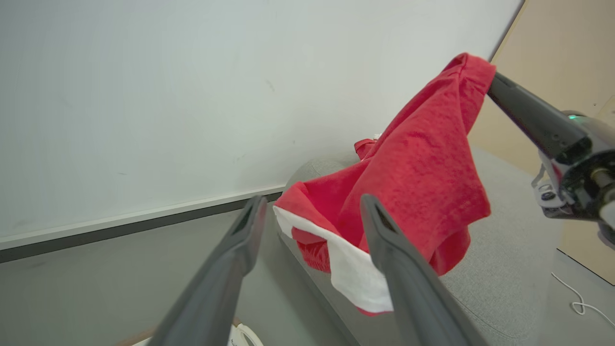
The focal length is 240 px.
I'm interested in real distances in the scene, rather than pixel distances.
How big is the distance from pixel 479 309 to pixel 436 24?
40.80 inches

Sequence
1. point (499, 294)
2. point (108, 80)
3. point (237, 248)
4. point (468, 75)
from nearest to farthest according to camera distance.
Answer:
point (237, 248), point (468, 75), point (499, 294), point (108, 80)

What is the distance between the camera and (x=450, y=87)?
153 millimetres

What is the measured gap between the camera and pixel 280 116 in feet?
2.394

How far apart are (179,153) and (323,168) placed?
1.222 ft

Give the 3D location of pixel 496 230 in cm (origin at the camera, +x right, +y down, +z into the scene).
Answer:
(39.8, 10.3, 48.3)

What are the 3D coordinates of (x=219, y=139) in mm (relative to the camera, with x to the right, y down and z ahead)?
(-244, -120, 649)

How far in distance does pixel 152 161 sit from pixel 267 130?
0.322m

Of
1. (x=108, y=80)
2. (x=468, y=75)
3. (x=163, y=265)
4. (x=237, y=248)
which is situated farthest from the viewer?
(x=163, y=265)

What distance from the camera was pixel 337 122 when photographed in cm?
90.9

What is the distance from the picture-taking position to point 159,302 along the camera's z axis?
529 millimetres

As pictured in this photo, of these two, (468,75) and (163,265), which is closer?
(468,75)

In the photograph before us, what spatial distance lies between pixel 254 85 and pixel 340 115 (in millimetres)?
383

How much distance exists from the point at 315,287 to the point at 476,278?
32.4 cm

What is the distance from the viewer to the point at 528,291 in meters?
0.385

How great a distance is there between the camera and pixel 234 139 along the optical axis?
2.236 feet

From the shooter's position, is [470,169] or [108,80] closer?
[470,169]

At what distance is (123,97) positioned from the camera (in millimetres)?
466

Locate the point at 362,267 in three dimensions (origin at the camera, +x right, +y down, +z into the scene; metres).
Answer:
(0.032, 0.050, 0.136)

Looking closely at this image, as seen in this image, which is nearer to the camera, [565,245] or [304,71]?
[304,71]

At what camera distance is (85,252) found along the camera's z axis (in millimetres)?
570

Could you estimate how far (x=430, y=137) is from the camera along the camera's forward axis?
15.6 centimetres

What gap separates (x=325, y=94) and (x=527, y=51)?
105.0 cm
